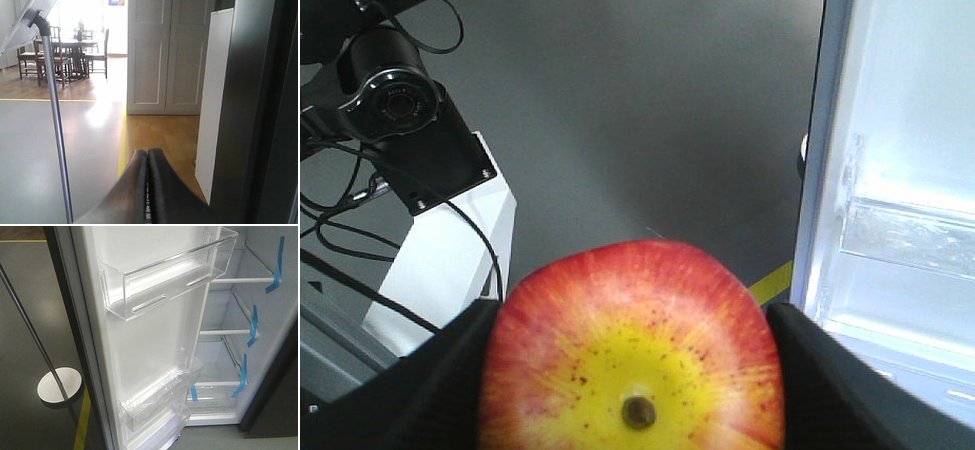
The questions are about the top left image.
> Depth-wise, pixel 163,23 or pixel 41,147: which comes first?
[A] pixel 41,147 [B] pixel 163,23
[A]
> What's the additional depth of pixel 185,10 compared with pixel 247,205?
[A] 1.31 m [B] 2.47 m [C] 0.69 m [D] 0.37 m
[B]
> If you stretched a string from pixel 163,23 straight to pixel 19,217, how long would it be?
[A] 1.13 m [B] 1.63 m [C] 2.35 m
[C]
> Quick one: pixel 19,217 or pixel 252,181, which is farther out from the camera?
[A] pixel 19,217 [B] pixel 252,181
[A]
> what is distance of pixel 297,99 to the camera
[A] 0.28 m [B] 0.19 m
[A]
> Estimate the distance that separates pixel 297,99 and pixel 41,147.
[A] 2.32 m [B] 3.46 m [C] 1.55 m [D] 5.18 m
[A]
